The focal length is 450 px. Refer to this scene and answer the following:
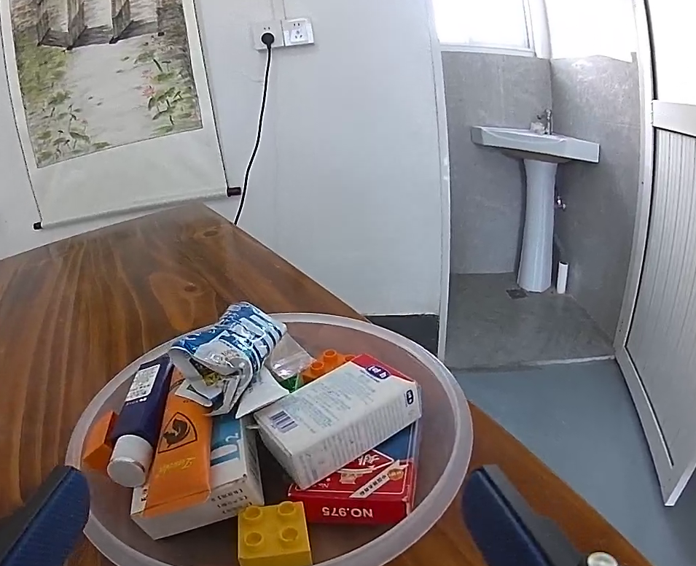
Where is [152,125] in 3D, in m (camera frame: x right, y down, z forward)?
(-0.585, -0.511, 1.251)

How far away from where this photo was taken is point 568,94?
1851mm

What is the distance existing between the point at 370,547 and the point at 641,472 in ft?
4.423

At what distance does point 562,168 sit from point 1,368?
7.583ft

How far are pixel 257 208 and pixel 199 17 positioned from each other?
0.638 meters

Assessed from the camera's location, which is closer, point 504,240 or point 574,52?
point 574,52

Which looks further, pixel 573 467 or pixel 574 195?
pixel 574 195

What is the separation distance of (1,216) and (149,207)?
26.50 inches

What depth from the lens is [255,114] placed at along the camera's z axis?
4.122 feet

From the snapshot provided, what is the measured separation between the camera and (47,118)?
1.211m

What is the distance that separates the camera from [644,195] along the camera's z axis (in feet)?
4.375

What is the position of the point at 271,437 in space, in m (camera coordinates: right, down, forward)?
(-0.036, 0.073, 0.204)

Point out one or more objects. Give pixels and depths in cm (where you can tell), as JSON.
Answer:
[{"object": "barcode", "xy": [283, 423], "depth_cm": 20.9}, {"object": "white cap", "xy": [128, 462], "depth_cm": 18.5}, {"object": "yellow toy brick", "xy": [273, 534], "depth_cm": 17.3}, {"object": "round translucent plastic bowl", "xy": [458, 425], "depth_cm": 21.9}, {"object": "small orange toy brick", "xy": [330, 362]}, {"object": "orange block", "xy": [98, 443], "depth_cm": 20.1}]

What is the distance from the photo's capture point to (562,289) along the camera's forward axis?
2.141m

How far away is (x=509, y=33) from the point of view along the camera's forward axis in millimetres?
2005

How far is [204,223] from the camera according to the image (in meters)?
0.759

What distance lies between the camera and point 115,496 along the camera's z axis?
8.05 inches

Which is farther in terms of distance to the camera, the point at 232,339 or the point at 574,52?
the point at 574,52
